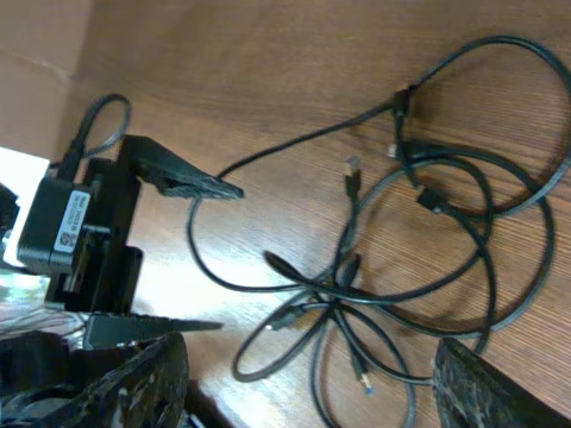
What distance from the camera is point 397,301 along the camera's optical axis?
29.4 cm

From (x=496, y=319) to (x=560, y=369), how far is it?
0.149ft

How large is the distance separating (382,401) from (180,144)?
0.42 metres

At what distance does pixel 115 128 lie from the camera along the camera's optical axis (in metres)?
0.71

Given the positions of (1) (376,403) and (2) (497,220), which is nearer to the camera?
(2) (497,220)

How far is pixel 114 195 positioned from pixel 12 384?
0.961ft

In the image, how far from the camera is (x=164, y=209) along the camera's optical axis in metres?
0.56

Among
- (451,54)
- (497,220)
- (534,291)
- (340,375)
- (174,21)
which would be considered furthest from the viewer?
(174,21)

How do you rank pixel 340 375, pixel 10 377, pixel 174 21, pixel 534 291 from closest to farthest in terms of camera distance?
pixel 534 291 < pixel 340 375 < pixel 10 377 < pixel 174 21

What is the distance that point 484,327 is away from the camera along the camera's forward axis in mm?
257

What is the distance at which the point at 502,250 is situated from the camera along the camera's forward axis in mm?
258

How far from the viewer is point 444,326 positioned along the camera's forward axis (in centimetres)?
27.9

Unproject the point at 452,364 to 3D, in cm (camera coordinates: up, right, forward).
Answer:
(-3.2, 3.6, 8.0)

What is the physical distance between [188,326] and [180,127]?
372 millimetres

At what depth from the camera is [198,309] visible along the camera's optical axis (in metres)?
0.48

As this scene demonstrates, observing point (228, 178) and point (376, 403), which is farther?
point (228, 178)

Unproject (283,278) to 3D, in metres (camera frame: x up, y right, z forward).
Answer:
(-0.066, -0.001, 0.395)

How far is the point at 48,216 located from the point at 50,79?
0.82 meters

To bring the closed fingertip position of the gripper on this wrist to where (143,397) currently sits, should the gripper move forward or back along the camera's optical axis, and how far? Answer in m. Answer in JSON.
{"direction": "back", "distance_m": 0.021}

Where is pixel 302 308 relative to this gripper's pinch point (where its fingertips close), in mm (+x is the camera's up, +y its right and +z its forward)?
(-56, 11, 275)

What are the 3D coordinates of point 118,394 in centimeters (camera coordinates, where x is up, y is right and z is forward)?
(-3.0, -2.7, 6.6)

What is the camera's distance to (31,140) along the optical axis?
869mm

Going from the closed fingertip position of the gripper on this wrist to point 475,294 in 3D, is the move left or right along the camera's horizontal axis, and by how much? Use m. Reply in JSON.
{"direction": "right", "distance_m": 0.130}

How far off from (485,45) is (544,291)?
0.608 feet

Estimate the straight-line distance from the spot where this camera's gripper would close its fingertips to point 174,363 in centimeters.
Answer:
3.2

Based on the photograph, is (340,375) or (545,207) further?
(340,375)

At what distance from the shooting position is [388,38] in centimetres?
34.3
